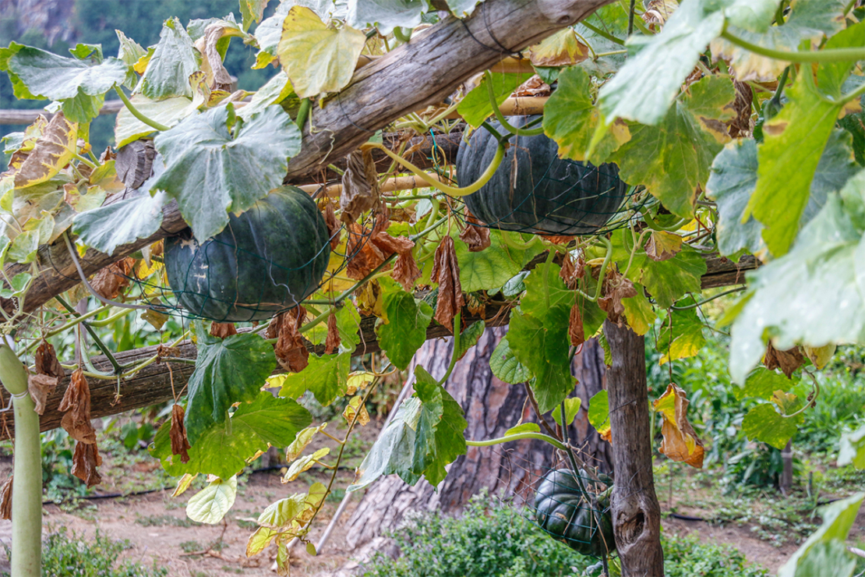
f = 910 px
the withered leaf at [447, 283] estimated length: 0.5 ft
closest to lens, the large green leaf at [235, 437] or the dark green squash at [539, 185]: the dark green squash
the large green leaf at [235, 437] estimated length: 1.0 ft
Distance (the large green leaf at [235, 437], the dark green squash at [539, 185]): 2.5 ft
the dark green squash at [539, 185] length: 0.9 ft
